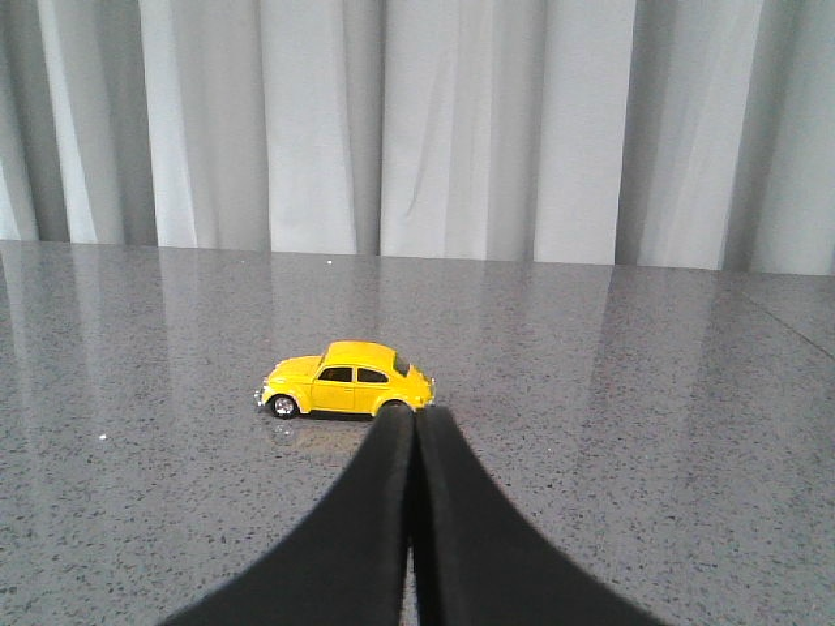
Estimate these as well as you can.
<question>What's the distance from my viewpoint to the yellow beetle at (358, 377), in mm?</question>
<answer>390 mm</answer>
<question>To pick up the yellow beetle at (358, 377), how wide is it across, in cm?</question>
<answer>4.4 cm</answer>
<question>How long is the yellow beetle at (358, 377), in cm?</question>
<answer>10.1 cm</answer>
